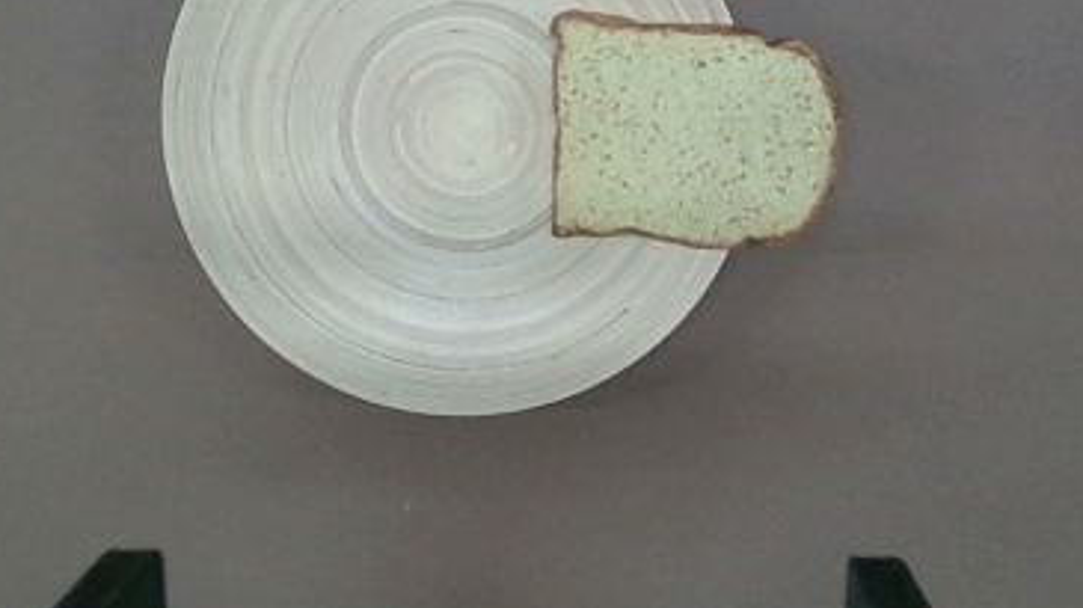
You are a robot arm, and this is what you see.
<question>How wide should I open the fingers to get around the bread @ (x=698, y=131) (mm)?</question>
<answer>139 mm</answer>
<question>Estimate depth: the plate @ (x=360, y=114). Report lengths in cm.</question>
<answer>60.7 cm</answer>
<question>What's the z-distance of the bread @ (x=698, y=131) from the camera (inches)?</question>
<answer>22.1 in</answer>
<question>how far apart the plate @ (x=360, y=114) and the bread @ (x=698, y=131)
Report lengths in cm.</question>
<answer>18.0 cm</answer>
